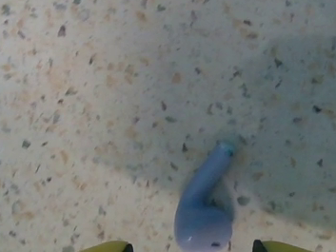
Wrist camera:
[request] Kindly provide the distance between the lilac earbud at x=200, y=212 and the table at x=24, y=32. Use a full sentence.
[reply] Measured in 3D, the distance from the lilac earbud at x=200, y=212 to the table at x=24, y=32 is 8.1 cm.
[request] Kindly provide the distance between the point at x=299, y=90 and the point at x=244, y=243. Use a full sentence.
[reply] Measured in 3D, the distance from the point at x=299, y=90 to the point at x=244, y=243 is 4.7 cm.
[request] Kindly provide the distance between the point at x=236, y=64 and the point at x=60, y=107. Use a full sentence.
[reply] Measured in 3D, the distance from the point at x=236, y=64 to the point at x=60, y=107 is 5.9 cm.
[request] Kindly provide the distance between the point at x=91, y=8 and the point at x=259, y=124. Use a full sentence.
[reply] Measured in 3D, the distance from the point at x=91, y=8 to the point at x=259, y=124 is 6.2 cm.
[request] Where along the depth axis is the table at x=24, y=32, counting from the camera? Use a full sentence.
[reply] In camera coordinates, the table at x=24, y=32 has a depth of 12.4 cm.
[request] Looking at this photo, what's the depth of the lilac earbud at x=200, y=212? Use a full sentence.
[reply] Measured from the camera, the lilac earbud at x=200, y=212 is 10.6 cm away.
